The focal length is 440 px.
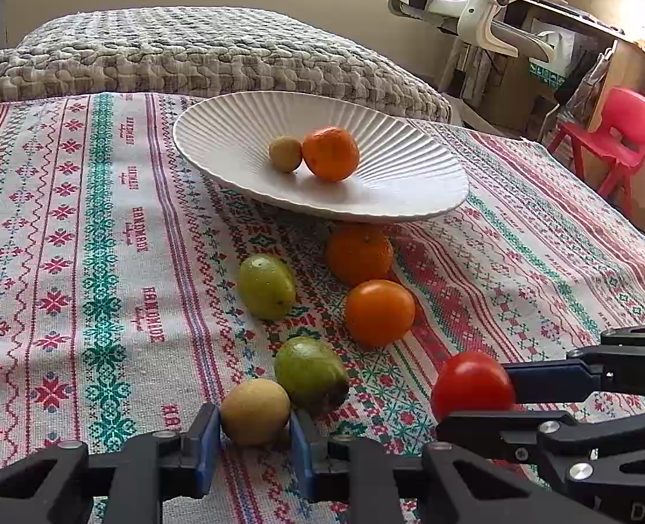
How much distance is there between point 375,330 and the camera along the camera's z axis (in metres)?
0.201

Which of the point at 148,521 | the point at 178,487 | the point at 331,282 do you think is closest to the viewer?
the point at 148,521

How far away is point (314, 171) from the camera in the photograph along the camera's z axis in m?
0.318

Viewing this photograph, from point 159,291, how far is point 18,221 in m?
0.116

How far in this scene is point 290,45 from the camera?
0.489 meters

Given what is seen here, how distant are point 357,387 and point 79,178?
9.31 inches

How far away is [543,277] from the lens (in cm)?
29.6

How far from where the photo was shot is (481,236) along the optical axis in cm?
32.5

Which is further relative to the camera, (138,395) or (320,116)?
(320,116)

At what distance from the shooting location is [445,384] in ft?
0.530

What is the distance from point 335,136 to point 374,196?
5.2cm

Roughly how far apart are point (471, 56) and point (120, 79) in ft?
6.021

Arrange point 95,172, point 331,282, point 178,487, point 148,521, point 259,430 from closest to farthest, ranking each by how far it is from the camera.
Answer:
point 148,521
point 178,487
point 259,430
point 331,282
point 95,172

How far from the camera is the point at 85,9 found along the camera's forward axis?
1408 millimetres

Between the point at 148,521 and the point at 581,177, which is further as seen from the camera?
the point at 581,177

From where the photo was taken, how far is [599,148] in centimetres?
126.4

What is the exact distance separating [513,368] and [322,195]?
185mm

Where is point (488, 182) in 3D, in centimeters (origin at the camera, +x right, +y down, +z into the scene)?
(17.8, -8.7, 43.4)

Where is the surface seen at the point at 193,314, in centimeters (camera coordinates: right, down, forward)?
(-6.1, 2.5, 20.0)

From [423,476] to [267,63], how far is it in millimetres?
469

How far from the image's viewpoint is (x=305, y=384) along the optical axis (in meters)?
0.162

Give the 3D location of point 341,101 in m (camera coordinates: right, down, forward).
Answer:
(0.021, -0.151, 0.388)
